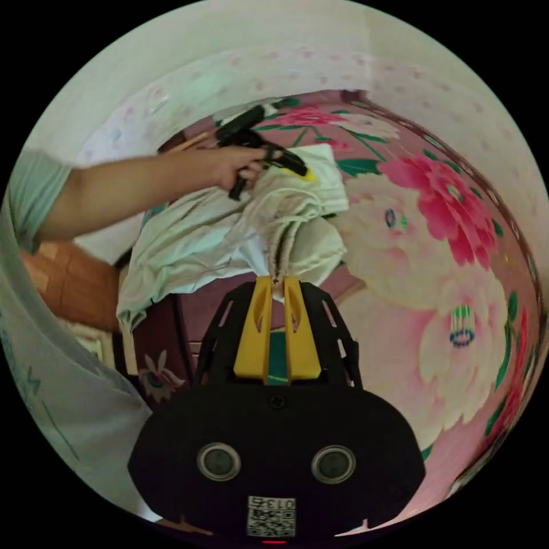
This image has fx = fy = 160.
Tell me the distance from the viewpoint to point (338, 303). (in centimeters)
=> about 36.7 centimeters
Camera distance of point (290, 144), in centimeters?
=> about 66.9 centimeters
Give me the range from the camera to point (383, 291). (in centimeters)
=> about 35.5 centimeters
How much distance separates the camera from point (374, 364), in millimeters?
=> about 300 millimeters
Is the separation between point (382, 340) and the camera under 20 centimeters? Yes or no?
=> no
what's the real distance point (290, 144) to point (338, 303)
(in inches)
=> about 32.8 inches
